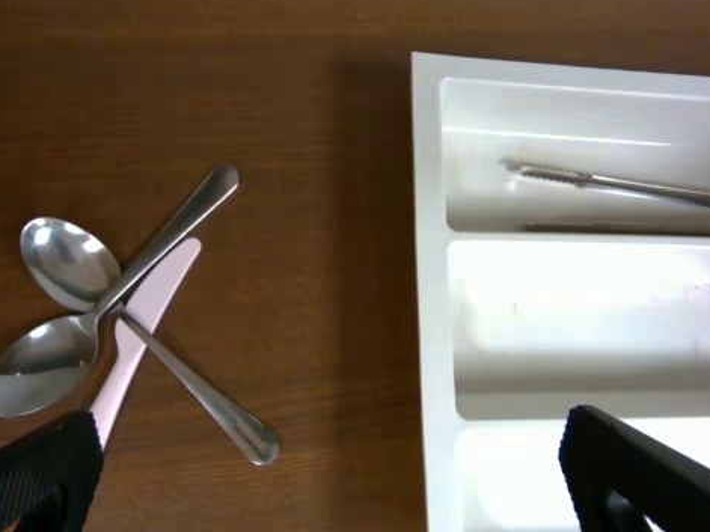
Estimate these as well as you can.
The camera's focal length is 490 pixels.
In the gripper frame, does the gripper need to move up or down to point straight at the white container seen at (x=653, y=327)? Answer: Down.
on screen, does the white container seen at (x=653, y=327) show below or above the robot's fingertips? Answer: Above.
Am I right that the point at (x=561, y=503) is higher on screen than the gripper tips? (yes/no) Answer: No.
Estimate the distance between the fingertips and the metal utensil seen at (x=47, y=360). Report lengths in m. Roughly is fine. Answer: 0.24m.
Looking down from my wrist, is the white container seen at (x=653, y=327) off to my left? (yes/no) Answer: No.
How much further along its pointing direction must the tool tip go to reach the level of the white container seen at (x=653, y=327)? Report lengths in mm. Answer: 203mm.
